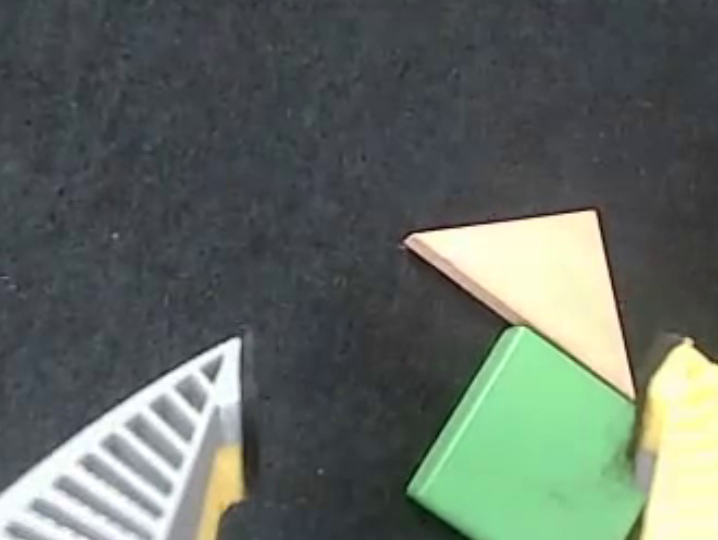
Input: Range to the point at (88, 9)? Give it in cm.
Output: Approx. 17.3 cm
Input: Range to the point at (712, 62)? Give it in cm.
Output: Approx. 19.5 cm
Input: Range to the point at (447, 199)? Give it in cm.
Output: Approx. 18.1 cm
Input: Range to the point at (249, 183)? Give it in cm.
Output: Approx. 17.4 cm
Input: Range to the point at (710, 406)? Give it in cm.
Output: Approx. 12.3 cm
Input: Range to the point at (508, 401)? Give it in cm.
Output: Approx. 16.9 cm
